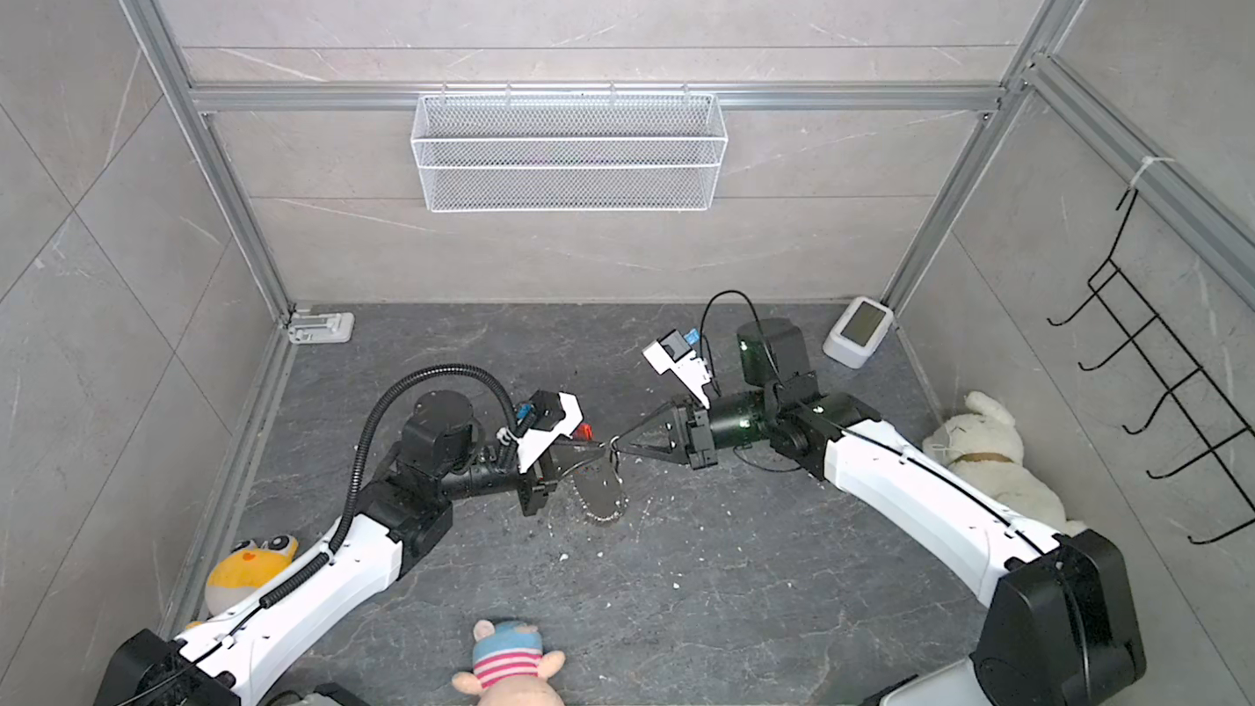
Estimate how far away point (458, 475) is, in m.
0.638
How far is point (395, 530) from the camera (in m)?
0.573
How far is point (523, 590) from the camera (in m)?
0.884
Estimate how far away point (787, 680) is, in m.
0.815
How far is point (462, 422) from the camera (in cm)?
60.1
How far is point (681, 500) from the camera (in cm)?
97.5
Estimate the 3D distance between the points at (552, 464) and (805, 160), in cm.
70.6
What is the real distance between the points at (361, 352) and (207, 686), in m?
0.794
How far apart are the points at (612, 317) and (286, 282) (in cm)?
63.1
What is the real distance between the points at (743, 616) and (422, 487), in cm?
50.6
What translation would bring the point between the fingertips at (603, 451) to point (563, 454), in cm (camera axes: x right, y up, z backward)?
-4.5, 0.3, 4.5
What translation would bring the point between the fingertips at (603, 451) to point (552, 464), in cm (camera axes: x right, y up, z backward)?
-5.7, -0.6, 5.7
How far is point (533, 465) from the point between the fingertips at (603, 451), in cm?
10.3
